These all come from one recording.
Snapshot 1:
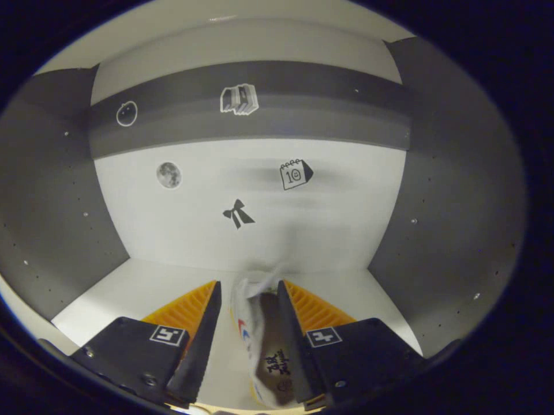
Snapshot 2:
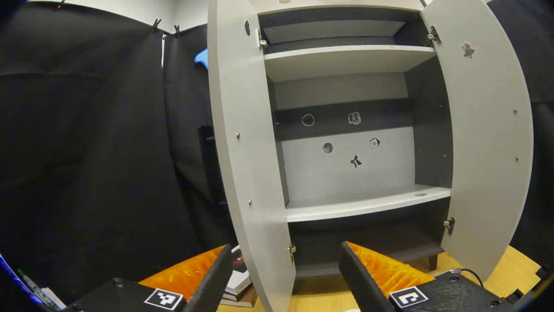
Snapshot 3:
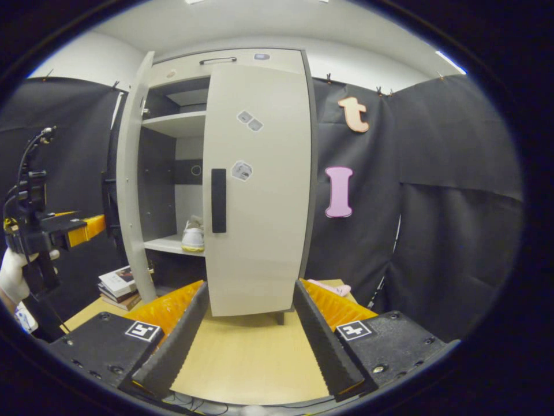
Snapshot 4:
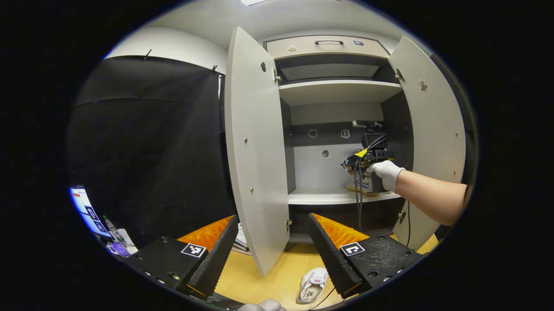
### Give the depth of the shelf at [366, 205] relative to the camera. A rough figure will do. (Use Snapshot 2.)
Estimated at 48 centimetres.

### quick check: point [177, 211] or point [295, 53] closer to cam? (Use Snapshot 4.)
Point [295, 53] is the nearer one.

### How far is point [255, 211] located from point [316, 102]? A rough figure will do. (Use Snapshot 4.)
Close to 58 centimetres.

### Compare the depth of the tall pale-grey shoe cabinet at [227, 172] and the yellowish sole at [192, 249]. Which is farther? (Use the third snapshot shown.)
Probably the yellowish sole.

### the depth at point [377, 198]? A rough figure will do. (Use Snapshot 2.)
The camera is 55 centimetres from point [377, 198].

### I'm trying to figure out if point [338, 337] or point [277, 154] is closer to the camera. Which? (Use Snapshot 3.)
Closer: point [338, 337]

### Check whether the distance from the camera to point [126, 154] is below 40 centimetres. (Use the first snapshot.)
Yes.

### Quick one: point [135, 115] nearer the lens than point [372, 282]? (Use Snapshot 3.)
Yes.

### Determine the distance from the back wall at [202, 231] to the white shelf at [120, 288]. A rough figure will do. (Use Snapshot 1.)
The distance is about 20 centimetres.

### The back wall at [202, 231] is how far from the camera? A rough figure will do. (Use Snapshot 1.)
About 27 centimetres from the camera.

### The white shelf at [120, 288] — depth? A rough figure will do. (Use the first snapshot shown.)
The camera is 20 centimetres from the white shelf at [120, 288].

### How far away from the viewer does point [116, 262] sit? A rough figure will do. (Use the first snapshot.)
About 25 centimetres.

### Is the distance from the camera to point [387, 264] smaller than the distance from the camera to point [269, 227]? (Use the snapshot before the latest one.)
No.

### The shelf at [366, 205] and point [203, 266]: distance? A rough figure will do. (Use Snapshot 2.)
I get 46 centimetres.

